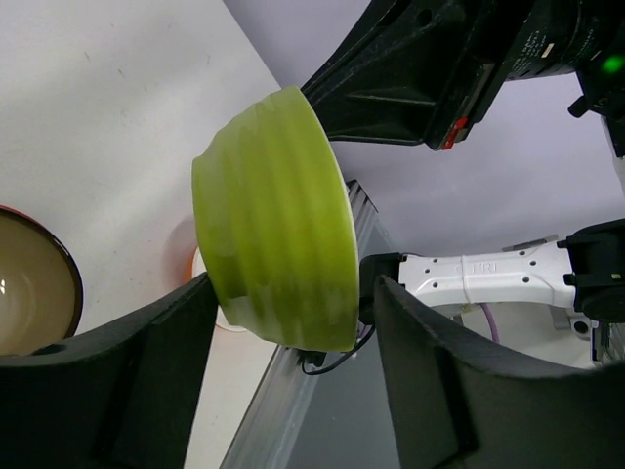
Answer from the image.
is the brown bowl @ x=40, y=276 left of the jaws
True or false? True.
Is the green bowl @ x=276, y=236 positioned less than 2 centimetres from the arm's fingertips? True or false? False.
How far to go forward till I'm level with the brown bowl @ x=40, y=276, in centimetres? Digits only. 5.8
